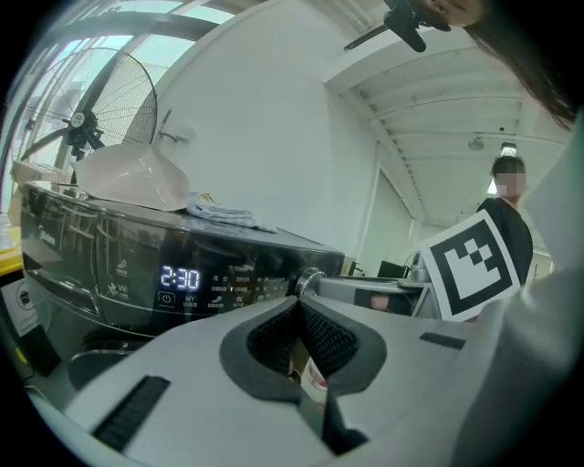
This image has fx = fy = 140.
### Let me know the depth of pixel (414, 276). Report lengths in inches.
3.8 inches.

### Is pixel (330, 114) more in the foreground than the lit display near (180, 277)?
Nope.

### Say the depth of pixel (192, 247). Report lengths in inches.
4.7 inches.

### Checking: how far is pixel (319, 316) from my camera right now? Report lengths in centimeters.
7.8 centimeters.

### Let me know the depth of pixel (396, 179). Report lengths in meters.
2.322 meters.

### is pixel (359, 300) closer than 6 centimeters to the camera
Nope.

